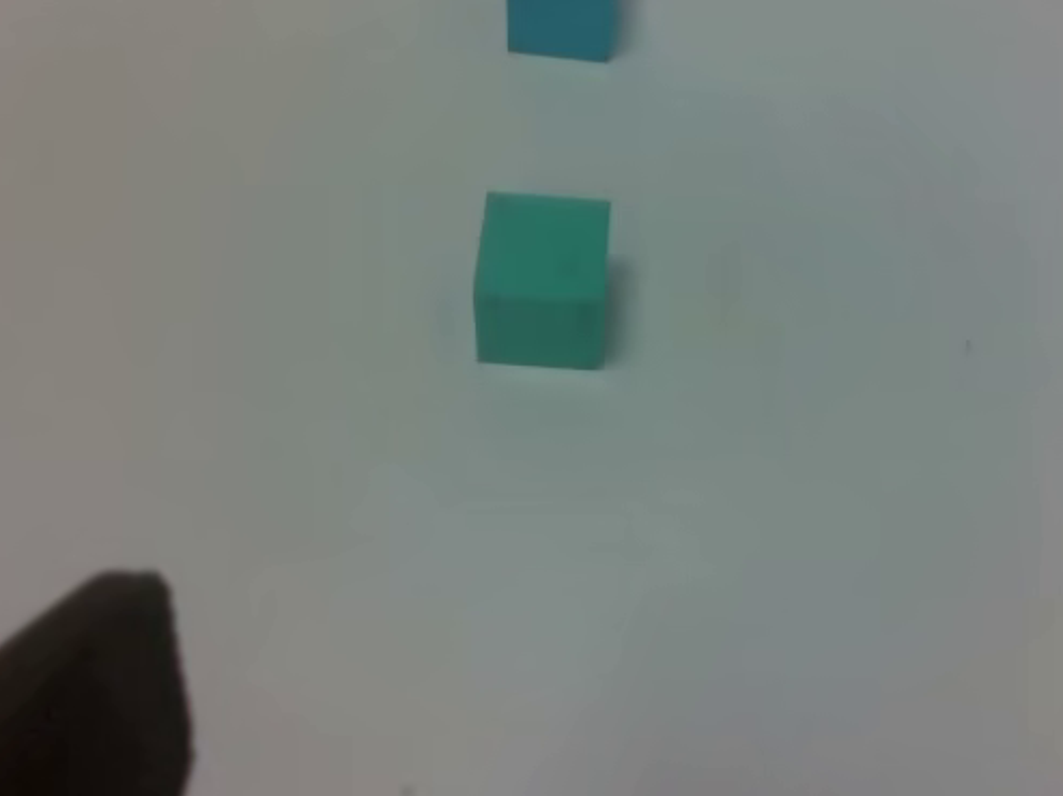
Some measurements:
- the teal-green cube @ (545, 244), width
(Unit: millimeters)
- 40 millimeters.
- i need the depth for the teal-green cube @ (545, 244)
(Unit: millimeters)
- 405 millimeters.
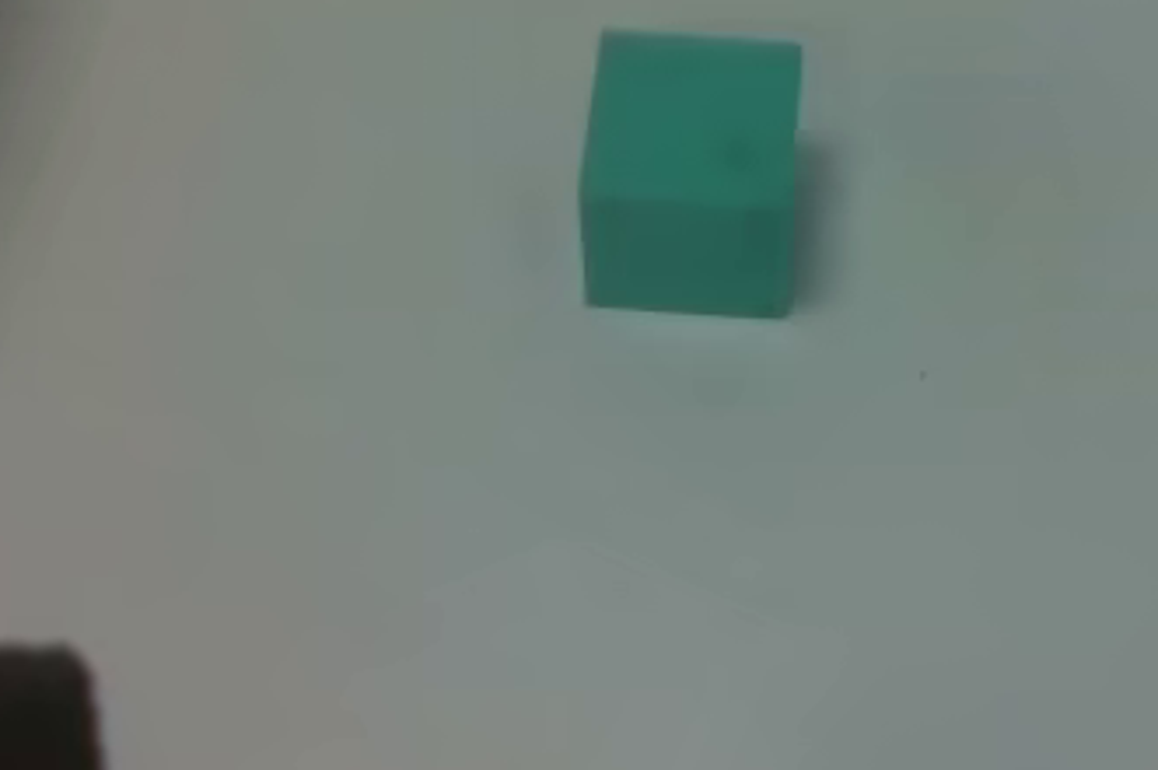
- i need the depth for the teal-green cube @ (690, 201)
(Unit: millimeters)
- 395 millimeters.
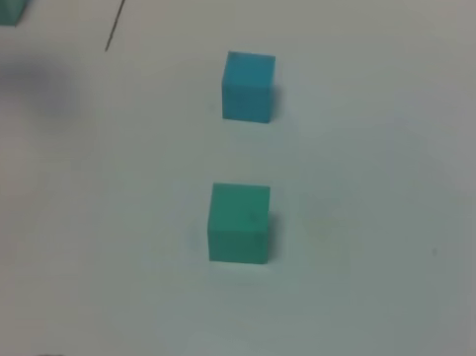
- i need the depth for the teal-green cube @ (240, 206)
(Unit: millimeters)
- 405 millimeters.
